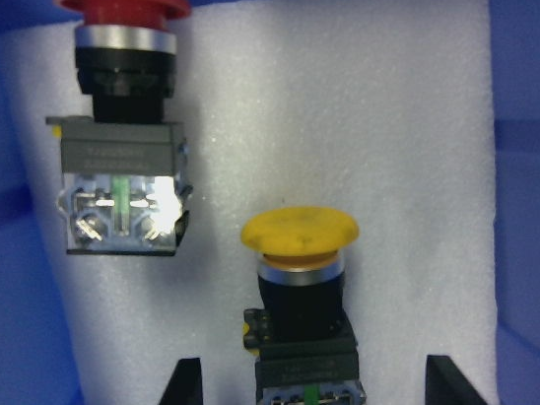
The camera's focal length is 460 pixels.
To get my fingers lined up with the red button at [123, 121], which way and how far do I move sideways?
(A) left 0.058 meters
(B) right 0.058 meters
(A) left 0.058 meters
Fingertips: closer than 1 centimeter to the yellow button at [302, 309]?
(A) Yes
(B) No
(B) No
